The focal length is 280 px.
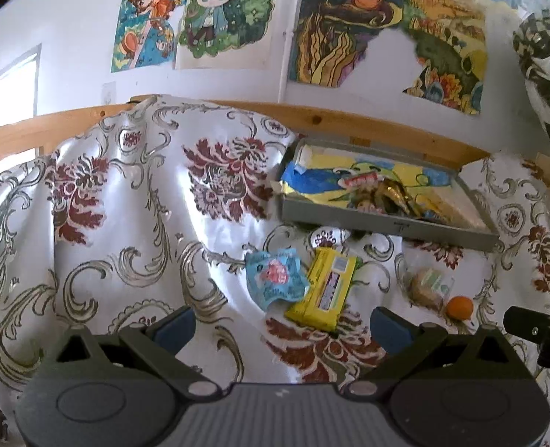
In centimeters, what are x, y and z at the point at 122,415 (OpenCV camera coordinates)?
(-3.4, 4.0, 4.1)

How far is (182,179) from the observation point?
34.1 centimetres

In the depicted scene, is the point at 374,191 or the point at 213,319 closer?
the point at 213,319

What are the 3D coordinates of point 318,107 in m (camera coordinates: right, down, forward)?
(0.106, -0.292, 0.635)

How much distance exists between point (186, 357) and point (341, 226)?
10.42 inches

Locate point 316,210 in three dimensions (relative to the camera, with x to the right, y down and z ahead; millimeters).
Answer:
(56, -17, 367)

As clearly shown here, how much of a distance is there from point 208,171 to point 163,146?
0.261ft

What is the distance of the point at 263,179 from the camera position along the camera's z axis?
425 millimetres

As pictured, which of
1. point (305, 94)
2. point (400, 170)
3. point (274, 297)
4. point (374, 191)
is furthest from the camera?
point (305, 94)

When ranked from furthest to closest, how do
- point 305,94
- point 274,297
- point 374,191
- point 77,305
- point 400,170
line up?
point 305,94 > point 400,170 > point 374,191 > point 274,297 > point 77,305

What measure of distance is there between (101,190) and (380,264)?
0.370 meters

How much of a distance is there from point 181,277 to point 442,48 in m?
0.781

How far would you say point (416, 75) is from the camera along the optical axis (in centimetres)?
55.6

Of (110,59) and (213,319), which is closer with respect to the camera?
(213,319)

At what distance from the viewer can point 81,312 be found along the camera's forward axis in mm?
189

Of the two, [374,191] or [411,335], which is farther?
[374,191]

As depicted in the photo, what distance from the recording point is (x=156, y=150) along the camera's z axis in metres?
0.352

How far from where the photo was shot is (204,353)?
20.6 cm

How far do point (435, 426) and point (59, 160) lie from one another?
43.8 cm

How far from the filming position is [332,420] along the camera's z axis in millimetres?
45

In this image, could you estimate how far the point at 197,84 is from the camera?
2.127ft

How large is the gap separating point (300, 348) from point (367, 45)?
68.2cm

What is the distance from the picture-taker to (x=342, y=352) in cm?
23.8
